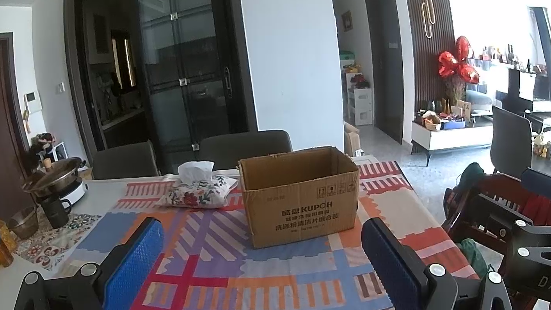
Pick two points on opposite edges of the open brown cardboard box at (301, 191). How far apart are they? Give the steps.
Actual size ≈ 20.6 cm
Edge pixels: (295, 151), (309, 239)
Size in the image = sqrt((309 - 295)^2 + (239 - 151)^2) = 89 px
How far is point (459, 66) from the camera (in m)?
1.826
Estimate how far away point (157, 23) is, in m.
1.475
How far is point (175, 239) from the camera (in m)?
0.533
